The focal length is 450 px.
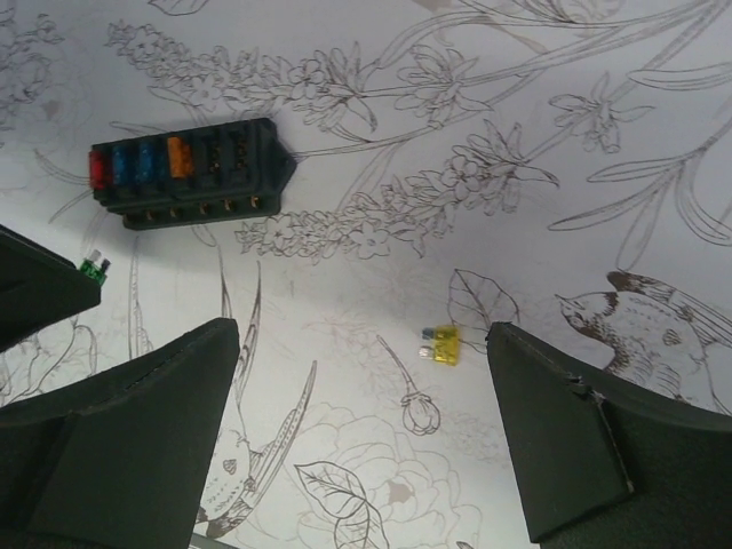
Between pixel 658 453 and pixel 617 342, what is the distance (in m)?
0.17

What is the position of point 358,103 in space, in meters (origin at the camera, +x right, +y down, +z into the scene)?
(-0.006, -0.093, 0.240)

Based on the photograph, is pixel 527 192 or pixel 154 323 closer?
pixel 527 192

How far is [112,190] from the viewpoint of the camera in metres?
0.23

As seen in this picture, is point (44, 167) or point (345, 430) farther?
point (44, 167)

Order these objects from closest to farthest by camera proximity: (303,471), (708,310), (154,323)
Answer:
(708,310) < (303,471) < (154,323)

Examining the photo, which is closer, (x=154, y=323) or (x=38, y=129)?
(x=154, y=323)

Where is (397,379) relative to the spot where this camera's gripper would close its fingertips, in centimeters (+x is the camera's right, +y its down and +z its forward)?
(2.0, 3.4, 8.2)

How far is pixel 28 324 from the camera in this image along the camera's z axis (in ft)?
0.62

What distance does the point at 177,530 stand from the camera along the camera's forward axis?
4.09 inches

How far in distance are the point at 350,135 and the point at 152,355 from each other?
16.8 cm

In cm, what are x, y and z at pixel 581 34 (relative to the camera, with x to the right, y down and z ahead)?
(10.4, -11.9, 21.8)

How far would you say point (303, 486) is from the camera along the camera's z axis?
0.783 feet

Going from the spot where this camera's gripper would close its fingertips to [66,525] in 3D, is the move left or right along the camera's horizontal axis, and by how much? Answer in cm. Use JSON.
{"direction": "left", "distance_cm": 4.2}

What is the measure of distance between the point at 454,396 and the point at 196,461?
142 mm

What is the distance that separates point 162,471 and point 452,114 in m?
0.20

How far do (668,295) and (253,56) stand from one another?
0.816ft

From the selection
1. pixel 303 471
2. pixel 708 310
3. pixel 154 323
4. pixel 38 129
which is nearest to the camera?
pixel 708 310

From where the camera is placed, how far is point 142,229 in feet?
0.85

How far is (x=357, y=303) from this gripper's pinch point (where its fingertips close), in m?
0.09

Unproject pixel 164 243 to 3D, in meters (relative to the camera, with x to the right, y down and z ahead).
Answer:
(-0.119, -0.020, 0.260)

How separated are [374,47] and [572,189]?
0.13 meters

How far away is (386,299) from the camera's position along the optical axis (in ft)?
0.77

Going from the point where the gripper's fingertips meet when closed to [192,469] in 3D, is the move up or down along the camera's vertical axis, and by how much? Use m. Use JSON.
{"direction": "down", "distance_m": 0.030}

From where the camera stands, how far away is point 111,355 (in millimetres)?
265

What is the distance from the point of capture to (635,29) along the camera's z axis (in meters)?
0.21

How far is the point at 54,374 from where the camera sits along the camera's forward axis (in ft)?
0.89
